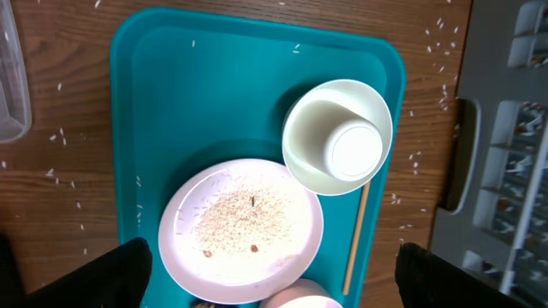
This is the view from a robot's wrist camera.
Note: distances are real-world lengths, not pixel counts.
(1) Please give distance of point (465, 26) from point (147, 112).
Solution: 37.4 cm.
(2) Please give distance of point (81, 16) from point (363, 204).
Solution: 35.9 cm.
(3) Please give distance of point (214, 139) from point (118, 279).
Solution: 22.9 cm.
